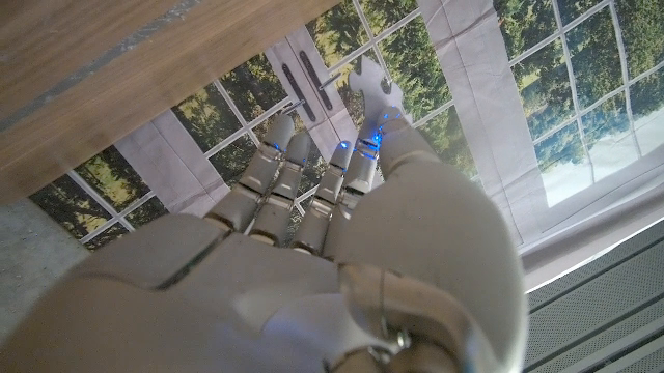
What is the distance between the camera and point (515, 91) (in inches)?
22.04

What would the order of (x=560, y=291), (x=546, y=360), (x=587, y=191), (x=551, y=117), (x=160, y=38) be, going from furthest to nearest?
1. (x=560, y=291)
2. (x=546, y=360)
3. (x=587, y=191)
4. (x=551, y=117)
5. (x=160, y=38)

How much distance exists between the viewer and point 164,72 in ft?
1.110

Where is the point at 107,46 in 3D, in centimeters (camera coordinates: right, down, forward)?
(-22.6, -13.6, 23.0)

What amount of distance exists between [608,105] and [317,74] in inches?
28.95

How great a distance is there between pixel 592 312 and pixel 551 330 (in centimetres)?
20.2

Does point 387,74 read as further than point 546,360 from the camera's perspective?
No

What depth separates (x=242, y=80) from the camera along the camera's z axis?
1.631ft

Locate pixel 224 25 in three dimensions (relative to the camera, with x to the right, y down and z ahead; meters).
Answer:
(-0.151, -0.213, 0.315)

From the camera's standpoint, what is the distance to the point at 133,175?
1.746 feet

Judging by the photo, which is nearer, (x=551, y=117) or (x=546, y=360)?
(x=551, y=117)

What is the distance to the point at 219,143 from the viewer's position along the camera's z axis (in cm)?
52.9

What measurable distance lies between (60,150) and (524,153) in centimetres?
97.3

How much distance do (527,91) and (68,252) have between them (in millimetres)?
1141

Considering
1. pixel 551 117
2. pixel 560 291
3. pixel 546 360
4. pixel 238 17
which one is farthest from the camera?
pixel 560 291

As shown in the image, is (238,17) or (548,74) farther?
(548,74)

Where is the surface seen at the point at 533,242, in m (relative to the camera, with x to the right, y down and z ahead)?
(0.582, 0.131, 0.684)

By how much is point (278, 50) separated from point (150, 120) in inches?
12.15

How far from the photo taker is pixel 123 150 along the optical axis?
0.513 m

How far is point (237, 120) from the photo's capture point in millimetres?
519

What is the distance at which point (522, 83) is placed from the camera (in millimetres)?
556

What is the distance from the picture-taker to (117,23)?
212 millimetres

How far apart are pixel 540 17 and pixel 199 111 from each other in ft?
2.563
